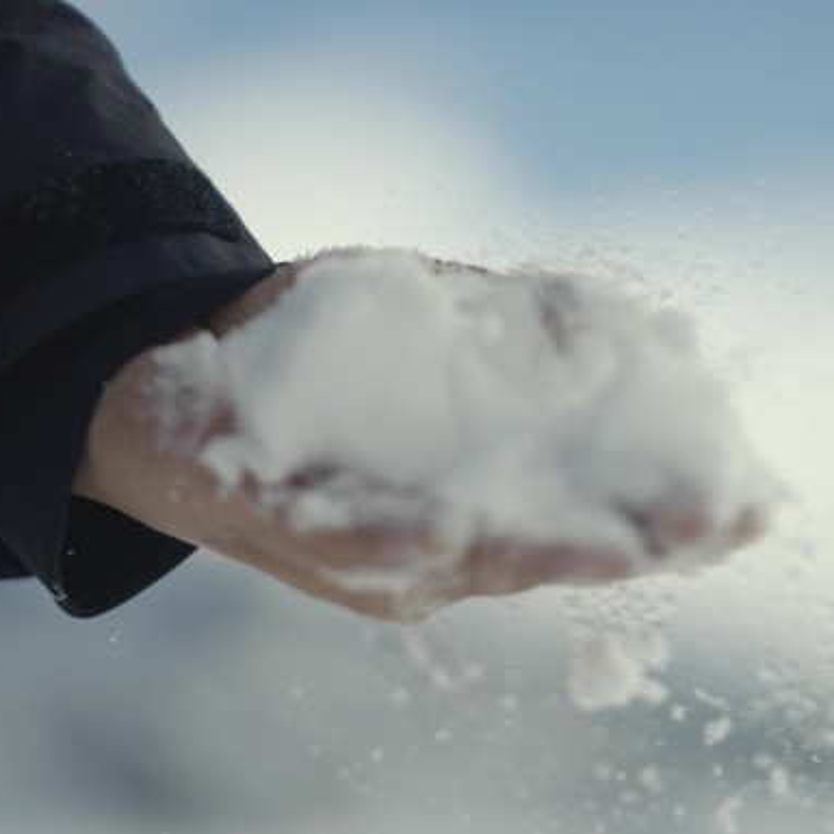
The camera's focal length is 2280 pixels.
The point at x=514, y=302 lies at roughly 51.9 centimeters from the camera.
The distance separating the point at x=514, y=302 and the clump of snow at x=475, y=414 is roughly 3.2 centimeters.
A straight line from the point at x=466, y=432 to the point at x=501, y=349 would be 2.1 centimeters long.
By my estimate, the clump of snow at x=475, y=414 is 50.2 centimeters from the camera.
By my estimate, the point at x=150, y=419 is 50.0 centimeters from the camera.
The point at x=501, y=349 appears at a camera distance of 51.0 centimeters.
